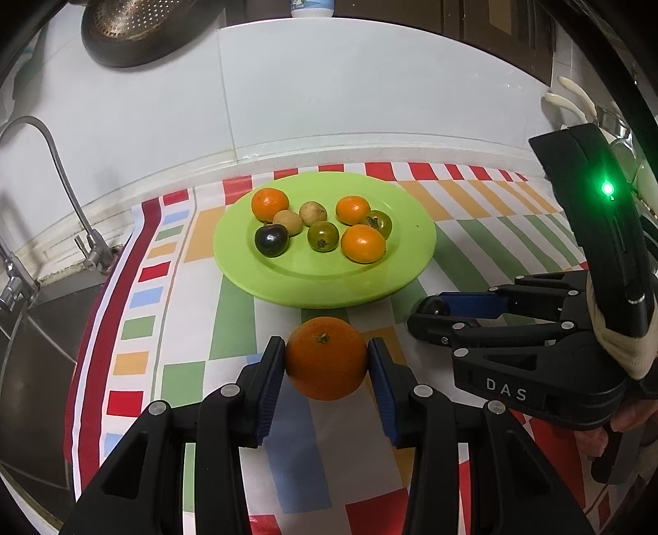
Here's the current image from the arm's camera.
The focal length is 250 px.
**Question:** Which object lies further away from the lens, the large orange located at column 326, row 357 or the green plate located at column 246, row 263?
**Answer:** the green plate

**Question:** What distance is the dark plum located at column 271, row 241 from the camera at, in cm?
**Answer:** about 21.3 centimeters

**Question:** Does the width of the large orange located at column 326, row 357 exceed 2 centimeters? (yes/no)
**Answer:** yes

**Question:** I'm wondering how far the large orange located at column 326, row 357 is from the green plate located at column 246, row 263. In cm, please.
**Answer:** about 13.3 centimeters

